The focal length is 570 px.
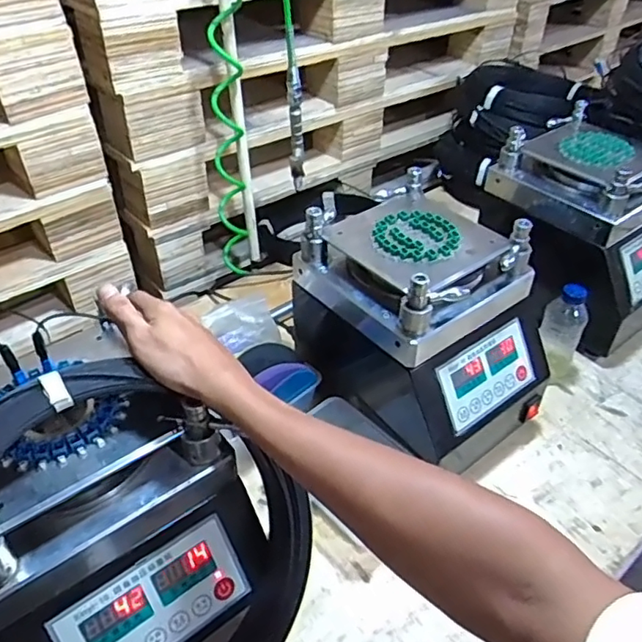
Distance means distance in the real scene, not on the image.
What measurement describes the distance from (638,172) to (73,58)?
3.036 ft

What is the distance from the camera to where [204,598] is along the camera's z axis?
51.1 cm

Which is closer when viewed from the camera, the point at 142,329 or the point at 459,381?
the point at 142,329

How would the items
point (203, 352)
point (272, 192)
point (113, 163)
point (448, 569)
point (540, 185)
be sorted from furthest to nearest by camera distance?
point (272, 192)
point (113, 163)
point (540, 185)
point (203, 352)
point (448, 569)

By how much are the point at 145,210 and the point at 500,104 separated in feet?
2.53

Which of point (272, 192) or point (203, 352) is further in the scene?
point (272, 192)

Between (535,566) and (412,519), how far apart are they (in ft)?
0.24

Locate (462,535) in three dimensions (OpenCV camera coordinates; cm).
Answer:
(8.3, 12.6, 33.6)

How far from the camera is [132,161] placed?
0.96 metres

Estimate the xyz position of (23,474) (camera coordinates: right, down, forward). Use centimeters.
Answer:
(-22.8, 11.7, 43.9)

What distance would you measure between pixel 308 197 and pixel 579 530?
0.84 metres

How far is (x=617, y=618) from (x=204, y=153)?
947 mm

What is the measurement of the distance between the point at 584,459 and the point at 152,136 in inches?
32.77

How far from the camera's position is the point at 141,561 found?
0.48 meters

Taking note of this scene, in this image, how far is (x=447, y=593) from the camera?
343 mm

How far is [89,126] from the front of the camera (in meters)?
0.89

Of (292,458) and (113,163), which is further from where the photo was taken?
(113,163)

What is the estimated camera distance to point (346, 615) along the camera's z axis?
2.070ft

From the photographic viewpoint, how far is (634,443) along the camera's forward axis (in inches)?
32.33

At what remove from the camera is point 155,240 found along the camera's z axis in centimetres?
108.3

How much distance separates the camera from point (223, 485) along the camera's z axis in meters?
0.52

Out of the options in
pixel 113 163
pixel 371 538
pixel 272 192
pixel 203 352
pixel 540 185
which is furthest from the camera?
pixel 272 192

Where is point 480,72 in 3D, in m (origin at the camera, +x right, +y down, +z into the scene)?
(0.383, -0.596, 1.377)
